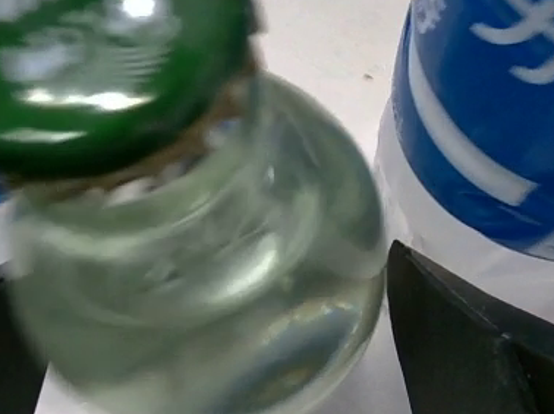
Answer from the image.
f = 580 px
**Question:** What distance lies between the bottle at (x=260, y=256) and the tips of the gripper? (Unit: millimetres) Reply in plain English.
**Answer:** The bottle at (x=260, y=256) is located 39 mm from the end effector's fingertips.

